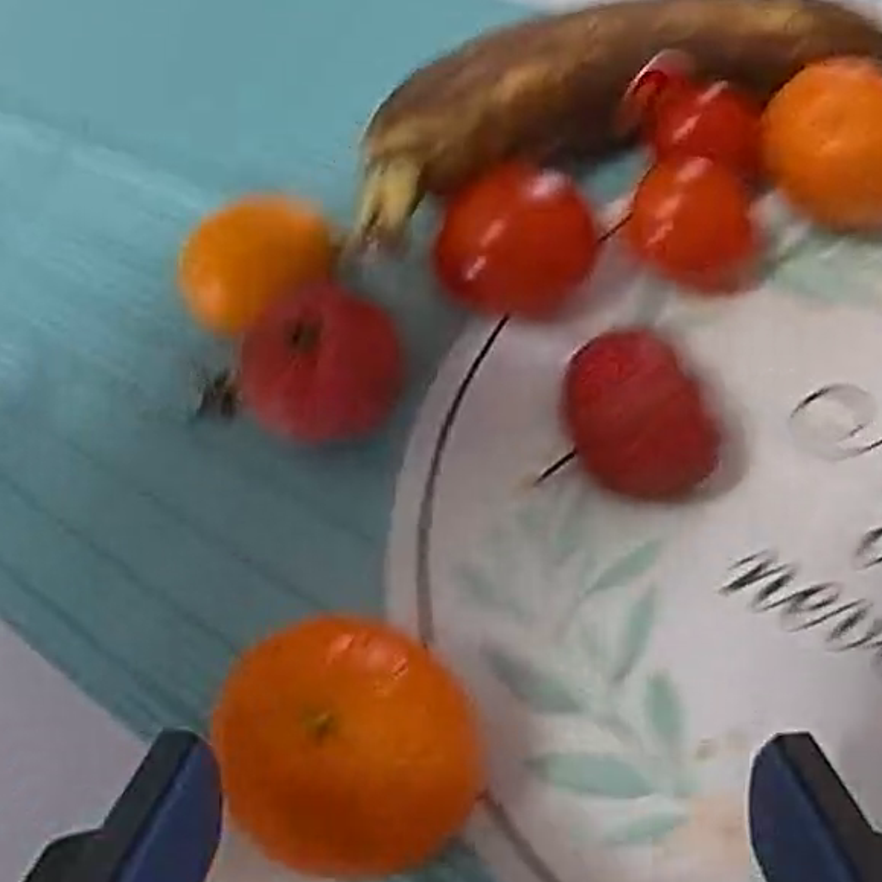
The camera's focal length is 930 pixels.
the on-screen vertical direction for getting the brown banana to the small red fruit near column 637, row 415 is down
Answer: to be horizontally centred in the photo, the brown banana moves left.
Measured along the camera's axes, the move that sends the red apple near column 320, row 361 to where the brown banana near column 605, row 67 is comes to 6.0cm to the right, 7.4cm up and 2.2cm forward.
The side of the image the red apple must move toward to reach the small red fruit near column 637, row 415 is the right.
